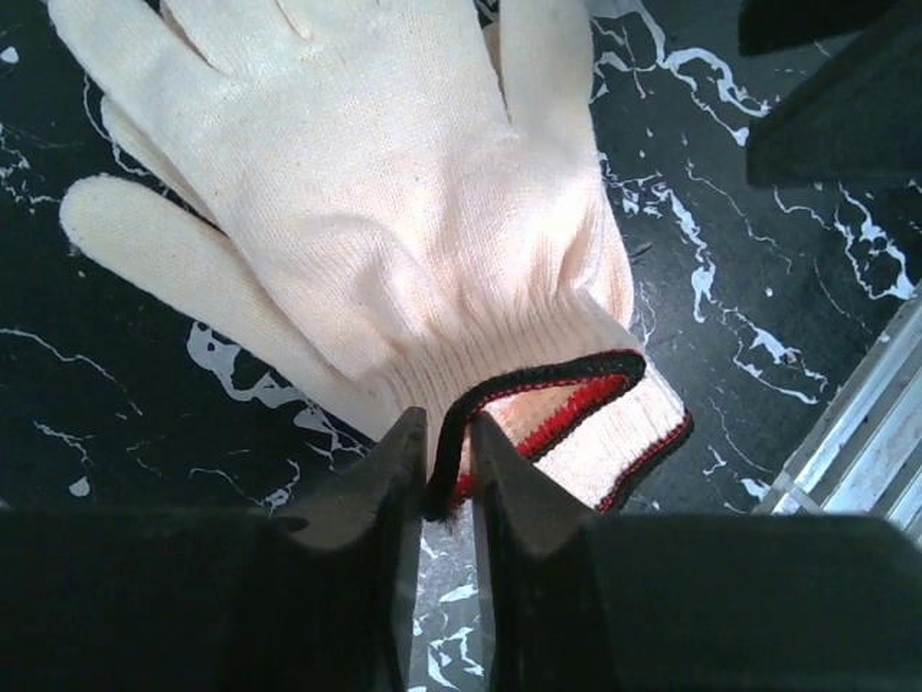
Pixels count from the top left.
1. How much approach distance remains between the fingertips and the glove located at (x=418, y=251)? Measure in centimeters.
About 5.3cm
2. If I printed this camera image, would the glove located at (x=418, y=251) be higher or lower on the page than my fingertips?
Higher
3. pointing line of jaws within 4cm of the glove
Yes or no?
Yes
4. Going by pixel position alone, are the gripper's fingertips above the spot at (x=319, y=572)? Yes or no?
Yes
